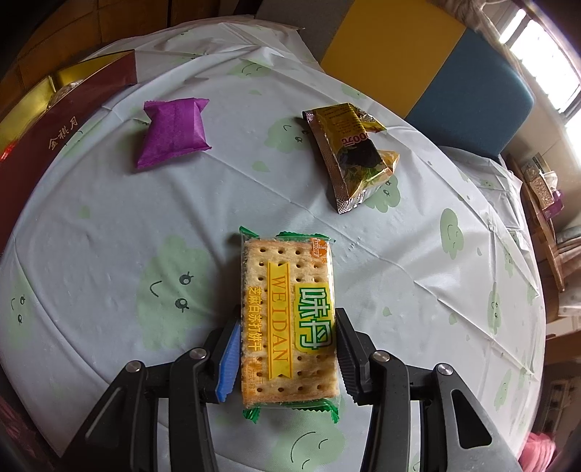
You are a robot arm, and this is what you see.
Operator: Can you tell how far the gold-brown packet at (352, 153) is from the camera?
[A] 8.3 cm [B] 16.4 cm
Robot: B
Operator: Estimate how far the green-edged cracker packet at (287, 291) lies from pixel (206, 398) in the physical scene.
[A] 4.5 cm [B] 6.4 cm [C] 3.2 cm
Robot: B
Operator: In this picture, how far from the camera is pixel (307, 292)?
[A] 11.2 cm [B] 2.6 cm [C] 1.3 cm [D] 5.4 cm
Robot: A
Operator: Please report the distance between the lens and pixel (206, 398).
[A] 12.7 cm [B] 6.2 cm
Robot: B
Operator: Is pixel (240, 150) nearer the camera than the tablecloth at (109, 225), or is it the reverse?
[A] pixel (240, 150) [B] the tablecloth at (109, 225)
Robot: B
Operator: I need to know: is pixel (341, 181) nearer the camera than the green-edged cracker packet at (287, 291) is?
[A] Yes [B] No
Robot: B
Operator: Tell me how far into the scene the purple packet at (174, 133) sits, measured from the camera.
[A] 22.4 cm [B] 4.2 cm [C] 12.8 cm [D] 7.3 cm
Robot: C
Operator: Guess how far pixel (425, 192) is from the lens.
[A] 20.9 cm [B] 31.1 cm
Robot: A
